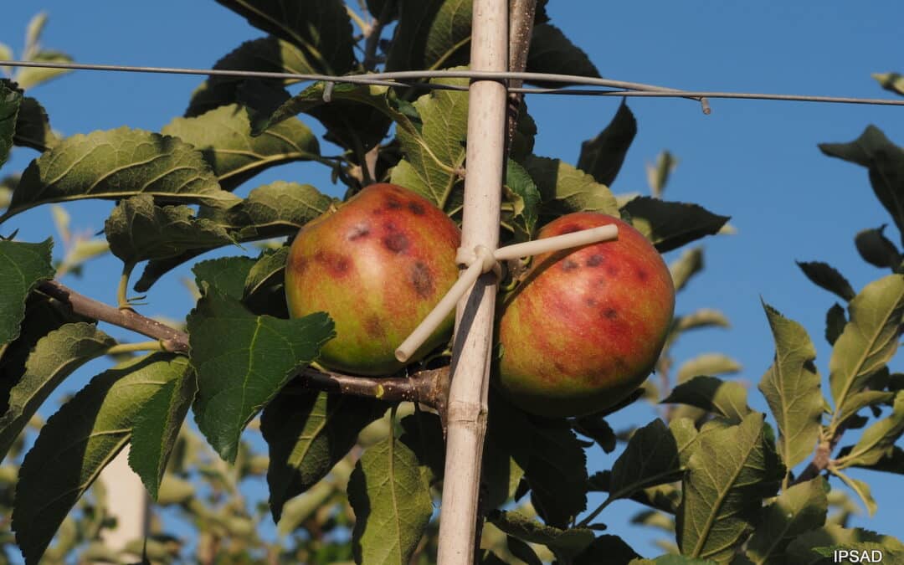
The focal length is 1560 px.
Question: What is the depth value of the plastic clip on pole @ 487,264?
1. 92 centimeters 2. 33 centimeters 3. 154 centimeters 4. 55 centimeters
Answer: 4. 55 centimeters

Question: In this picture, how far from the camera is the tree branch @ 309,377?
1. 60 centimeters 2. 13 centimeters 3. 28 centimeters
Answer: 1. 60 centimeters

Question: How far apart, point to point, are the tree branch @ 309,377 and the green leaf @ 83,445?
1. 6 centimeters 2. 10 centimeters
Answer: 2. 10 centimeters

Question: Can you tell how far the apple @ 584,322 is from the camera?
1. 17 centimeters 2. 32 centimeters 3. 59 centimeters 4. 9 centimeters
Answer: 3. 59 centimeters

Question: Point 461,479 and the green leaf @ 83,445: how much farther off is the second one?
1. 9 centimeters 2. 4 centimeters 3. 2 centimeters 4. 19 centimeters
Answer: 1. 9 centimeters

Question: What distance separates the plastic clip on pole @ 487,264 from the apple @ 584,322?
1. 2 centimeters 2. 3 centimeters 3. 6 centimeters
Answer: 3. 6 centimeters

